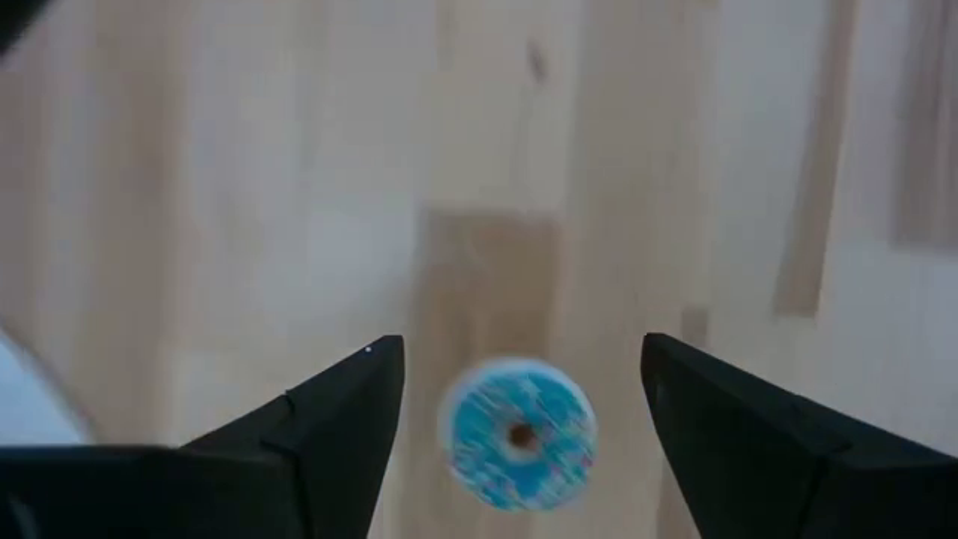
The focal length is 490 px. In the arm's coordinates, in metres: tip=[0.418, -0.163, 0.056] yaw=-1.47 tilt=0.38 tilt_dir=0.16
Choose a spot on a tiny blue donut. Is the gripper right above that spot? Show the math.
Tiny blue donut: at (520, 434)
Going straight down, the gripper lands at: (516, 336)
Offset right in the image: about 0.001 m
Offset up in the image: about -0.029 m
Image right, in the arm's axes = (cos(yaw), sin(yaw)) = (cos(-1.47), sin(-1.47)) = (0.101, -0.995)
Image up, in the arm's axes = (-sin(yaw), cos(yaw)) = (0.995, 0.101)
Move = offset right * image right + offset up * image up = 0.001 * (0.101, -0.995) + (-0.029) * (0.995, 0.101) = (-0.029, -0.004) m
Target = tip + move = (0.418, -0.163) + (-0.029, -0.004) = (0.389, -0.167) m
Distance to move = sqrt((-0.029)^2 + (-0.004)^2) = 0.029 m
Lined up (within 0.02 m)? 0.029 >= 0.02, so no
